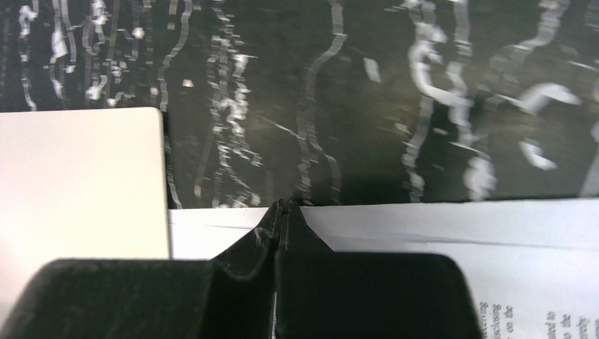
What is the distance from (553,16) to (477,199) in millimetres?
68

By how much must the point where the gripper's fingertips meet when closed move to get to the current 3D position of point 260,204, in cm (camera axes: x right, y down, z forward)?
(-1.3, -0.1, 1.0)

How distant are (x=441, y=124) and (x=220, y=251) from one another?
0.131m

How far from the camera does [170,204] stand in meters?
0.187

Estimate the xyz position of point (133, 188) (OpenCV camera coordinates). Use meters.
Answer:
(-0.107, 0.010, 0.196)

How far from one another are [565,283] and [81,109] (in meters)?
0.278

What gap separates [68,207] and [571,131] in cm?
29.6

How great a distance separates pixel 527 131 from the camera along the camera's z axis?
109mm

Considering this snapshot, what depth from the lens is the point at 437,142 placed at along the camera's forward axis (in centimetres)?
12.2

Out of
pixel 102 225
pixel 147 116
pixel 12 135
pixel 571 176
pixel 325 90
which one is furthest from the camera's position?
pixel 12 135

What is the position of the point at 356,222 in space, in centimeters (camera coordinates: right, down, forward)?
(2.5, 2.3, 13.9)

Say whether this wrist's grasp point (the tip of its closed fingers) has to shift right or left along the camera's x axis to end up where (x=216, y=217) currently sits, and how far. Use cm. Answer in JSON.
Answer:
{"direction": "left", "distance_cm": 3.9}

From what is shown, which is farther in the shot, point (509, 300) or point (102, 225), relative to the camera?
point (102, 225)

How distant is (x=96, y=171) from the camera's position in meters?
0.208

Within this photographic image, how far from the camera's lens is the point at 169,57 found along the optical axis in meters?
0.174

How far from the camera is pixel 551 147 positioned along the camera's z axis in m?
0.107

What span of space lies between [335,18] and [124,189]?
16.6 centimetres

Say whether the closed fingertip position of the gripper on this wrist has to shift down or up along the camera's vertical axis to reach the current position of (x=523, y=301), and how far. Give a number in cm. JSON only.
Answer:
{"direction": "down", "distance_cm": 3.2}

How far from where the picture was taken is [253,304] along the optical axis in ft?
0.168

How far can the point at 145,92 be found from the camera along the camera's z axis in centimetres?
18.5

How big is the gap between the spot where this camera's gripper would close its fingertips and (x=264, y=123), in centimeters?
4.3

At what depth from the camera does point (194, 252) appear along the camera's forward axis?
0.181 meters

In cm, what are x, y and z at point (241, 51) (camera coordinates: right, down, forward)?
(-3.0, -6.1, 15.4)

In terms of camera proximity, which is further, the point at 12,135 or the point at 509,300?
the point at 12,135

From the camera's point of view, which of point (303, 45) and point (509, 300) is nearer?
point (509, 300)

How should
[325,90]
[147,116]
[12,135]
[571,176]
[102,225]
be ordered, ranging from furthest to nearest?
1. [12,135]
2. [102,225]
3. [147,116]
4. [325,90]
5. [571,176]
